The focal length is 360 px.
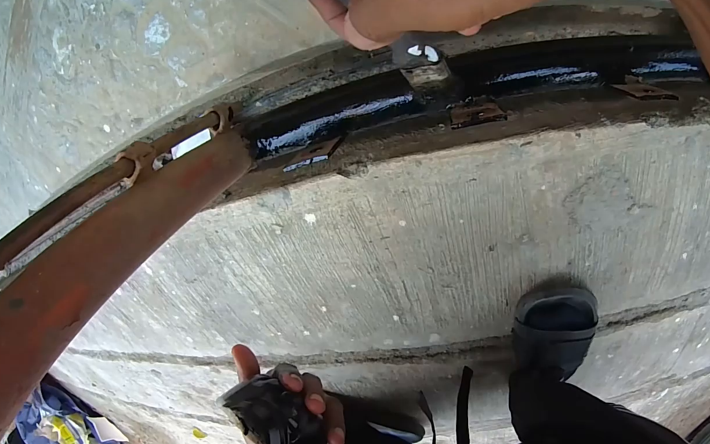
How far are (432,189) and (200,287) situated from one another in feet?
1.163

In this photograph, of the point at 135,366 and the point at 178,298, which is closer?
the point at 178,298

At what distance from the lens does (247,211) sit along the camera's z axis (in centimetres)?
38.0

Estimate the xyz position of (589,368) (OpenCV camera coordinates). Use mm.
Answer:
(396, 246, 474)

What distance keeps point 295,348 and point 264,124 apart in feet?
1.234

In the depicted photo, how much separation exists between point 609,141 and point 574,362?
11.36 inches

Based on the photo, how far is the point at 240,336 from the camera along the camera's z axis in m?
0.536

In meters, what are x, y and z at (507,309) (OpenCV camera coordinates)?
(0.190, 0.108, 0.409)

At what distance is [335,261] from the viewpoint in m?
0.405

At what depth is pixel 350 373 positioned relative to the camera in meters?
0.558

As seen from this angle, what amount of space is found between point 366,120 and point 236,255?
252 millimetres

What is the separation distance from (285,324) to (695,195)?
0.566 metres

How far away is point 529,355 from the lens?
37.6cm

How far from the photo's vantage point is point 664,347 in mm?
419

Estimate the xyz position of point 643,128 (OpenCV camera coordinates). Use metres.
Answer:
(0.268, -0.096, 0.247)

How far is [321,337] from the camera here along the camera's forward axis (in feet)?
1.646

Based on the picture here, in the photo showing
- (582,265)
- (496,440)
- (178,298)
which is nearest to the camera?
(582,265)

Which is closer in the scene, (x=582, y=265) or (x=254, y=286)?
(x=582, y=265)

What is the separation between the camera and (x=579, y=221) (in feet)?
1.033

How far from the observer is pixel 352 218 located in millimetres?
365

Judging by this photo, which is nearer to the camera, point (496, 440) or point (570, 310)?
point (570, 310)

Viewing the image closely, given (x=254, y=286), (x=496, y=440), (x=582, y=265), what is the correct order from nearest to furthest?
(x=582, y=265), (x=254, y=286), (x=496, y=440)

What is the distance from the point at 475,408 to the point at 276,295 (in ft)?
1.455
